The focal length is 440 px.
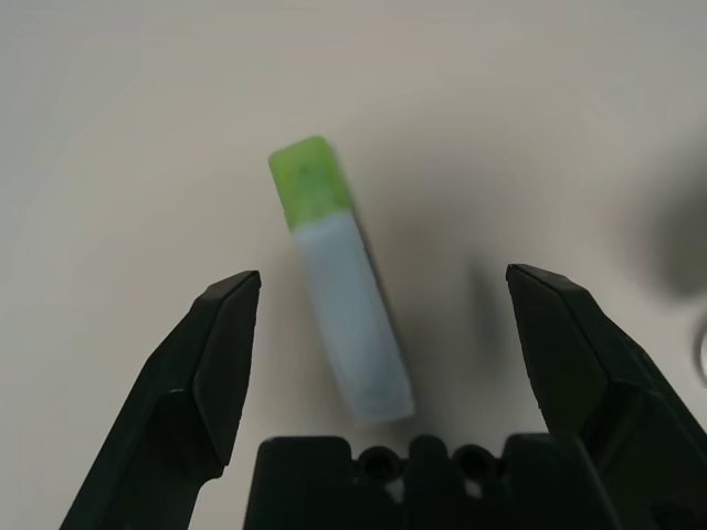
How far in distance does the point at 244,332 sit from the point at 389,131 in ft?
0.35

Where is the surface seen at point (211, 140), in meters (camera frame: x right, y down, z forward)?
(-0.063, -0.056, 0.191)

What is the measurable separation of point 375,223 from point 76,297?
0.13 meters

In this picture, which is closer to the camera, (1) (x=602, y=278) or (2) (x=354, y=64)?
(1) (x=602, y=278)

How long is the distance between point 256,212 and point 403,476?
5.47 inches

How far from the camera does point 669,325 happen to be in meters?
0.14

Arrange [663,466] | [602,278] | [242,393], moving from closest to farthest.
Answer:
[663,466] → [242,393] → [602,278]

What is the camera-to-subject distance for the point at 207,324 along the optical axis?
9.3cm

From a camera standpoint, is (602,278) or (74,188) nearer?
(602,278)

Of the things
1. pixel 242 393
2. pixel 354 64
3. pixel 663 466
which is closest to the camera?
pixel 663 466

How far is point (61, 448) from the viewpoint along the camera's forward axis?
17.5 cm

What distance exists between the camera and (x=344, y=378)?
0.16 m

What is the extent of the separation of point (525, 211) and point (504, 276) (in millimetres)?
26

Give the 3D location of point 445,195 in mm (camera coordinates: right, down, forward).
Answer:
(35, -27, 168)

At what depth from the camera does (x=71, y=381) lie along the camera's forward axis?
0.18 meters

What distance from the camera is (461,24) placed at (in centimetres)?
17.9

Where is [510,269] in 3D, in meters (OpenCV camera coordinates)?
(0.043, 0.001, 0.119)

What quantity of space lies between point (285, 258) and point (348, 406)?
0.203 feet

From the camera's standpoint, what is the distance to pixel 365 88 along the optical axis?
182 millimetres

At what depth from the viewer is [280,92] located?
0.623 feet

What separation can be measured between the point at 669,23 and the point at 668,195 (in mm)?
68

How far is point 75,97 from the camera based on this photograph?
0.21m
